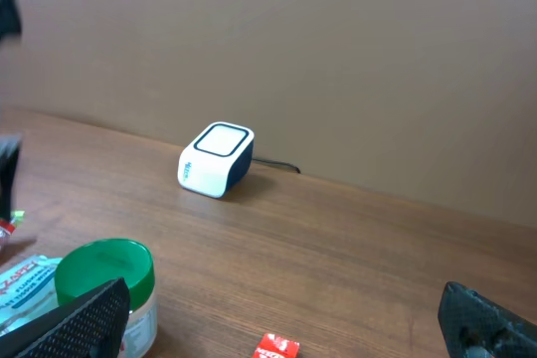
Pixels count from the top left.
Q1. Exercise: find the lateral displacement from the fingertips to the jar @ 109,259. Use centimeters. Use signs: + is right.
A1. -13

Q2. How far does the red stick packet @ 272,341 sit to either side of the jaws? Use centimeters. Use signs: + is right.
A2. -1

Q3. The red stick packet @ 272,341 is how far from the camera? Use centimeters.
A3. 29

Q4. how far in front of the tool tip is the jar @ 109,259, along the approach
Use centimeters.
A4. 13

